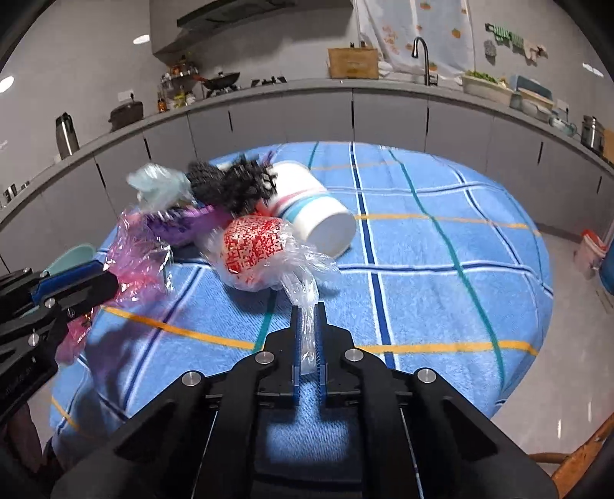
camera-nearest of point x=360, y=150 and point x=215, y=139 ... Point x=360, y=150
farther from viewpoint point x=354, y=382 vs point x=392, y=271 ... Point x=392, y=271
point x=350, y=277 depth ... 7 inches
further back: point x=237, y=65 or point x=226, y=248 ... Point x=237, y=65
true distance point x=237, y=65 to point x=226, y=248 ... 89 inches
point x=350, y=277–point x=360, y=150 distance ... 14 inches
